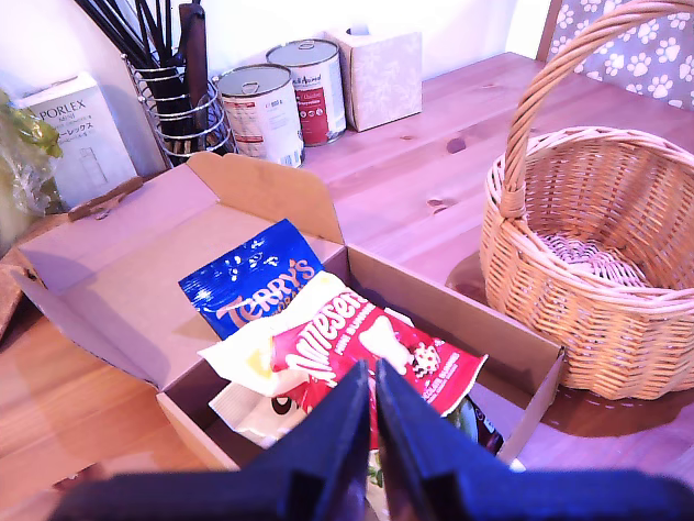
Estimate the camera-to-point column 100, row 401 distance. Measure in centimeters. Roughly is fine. From where the picture was taken, point column 100, row 401 is about 42 cm away.
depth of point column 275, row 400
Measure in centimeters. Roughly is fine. In this image, the depth of point column 275, row 400 is roughly 34 cm.
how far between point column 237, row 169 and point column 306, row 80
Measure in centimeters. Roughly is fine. Measured point to point, point column 237, row 169 and point column 306, row 80 are 22 cm apart.
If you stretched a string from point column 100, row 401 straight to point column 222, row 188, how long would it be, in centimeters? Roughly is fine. Measured in 3D, the distance from point column 100, row 401 to point column 222, row 188 is 24 cm.
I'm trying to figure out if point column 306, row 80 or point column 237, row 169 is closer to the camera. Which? In this photo, of point column 306, row 80 and point column 237, row 169, the one closer to the camera is point column 237, row 169.
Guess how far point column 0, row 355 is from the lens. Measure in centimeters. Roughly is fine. Relative to the camera, point column 0, row 355 sits at a depth of 47 cm.
